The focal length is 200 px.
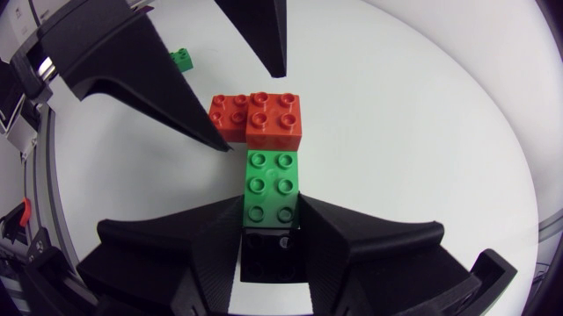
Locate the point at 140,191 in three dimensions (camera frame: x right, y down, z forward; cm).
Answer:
(-13.1, 4.3, 16.2)

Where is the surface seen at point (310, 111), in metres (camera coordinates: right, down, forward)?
(0.041, -0.041, 0.218)

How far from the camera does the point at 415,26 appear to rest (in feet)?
1.382

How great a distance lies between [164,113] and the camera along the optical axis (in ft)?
0.206

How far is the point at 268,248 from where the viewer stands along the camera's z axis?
0.102 meters

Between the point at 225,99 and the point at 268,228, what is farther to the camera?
the point at 225,99

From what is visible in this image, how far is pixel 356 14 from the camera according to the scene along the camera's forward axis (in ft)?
1.289

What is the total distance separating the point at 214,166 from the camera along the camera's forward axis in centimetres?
18.0

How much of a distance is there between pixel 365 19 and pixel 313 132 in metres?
0.397

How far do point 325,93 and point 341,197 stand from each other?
12.8 centimetres

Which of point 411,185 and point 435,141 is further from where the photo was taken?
point 435,141

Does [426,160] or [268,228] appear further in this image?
[426,160]

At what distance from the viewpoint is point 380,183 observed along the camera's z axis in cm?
17.9

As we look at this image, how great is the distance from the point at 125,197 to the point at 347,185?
0.724ft

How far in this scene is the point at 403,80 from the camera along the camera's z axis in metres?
0.267

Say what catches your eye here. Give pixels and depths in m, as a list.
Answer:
- green brick (271, 186): 0.120 m

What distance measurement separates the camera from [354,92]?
23.8 centimetres

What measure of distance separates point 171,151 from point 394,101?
0.936 ft
